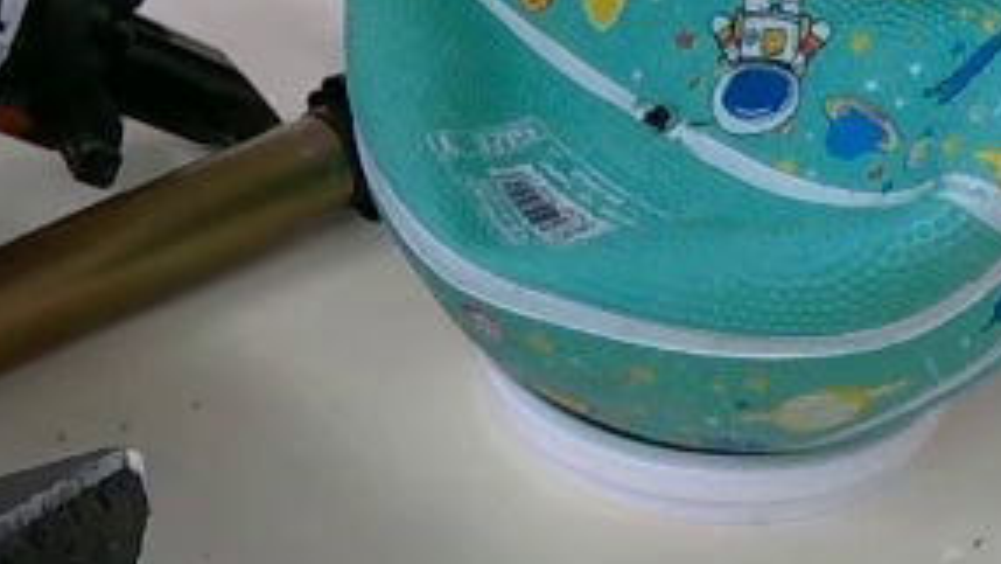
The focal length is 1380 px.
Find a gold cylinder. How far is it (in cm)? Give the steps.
Position in the image: (113, 257)
Endpoints: (119, 198), (160, 295)
Size in the image = sqrt((160 - 119)^2 + (295 - 198)^2) = 105 px
True size: about 2.9 cm
Distance = focal length * true size / size in the image = 1380 * 2.9 / 105 = 38.1 cm
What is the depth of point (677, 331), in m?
0.251
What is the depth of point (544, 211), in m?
0.285
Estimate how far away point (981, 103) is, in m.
0.238
